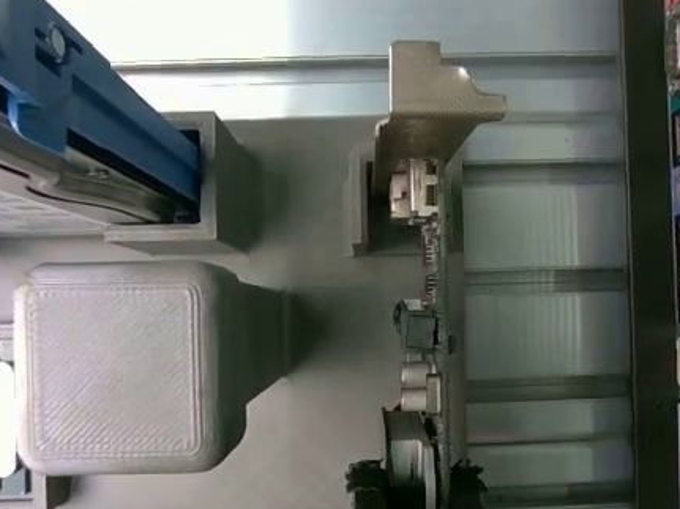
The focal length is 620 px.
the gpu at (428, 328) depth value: 15.1 cm
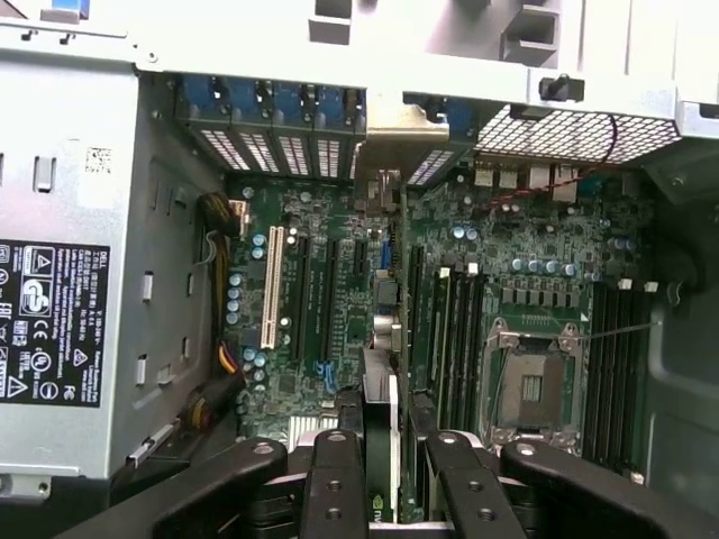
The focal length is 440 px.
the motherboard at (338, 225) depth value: 32.5 cm
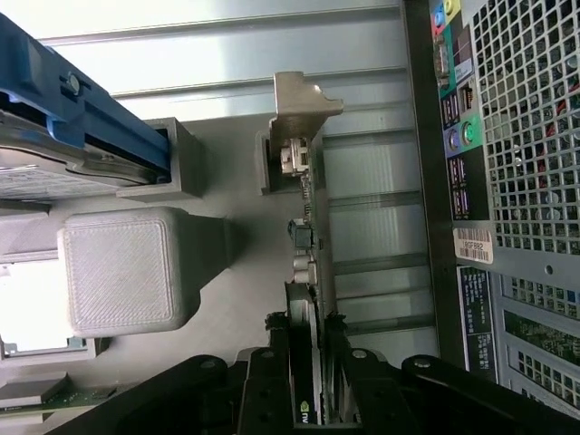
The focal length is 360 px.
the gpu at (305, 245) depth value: 15.3 cm
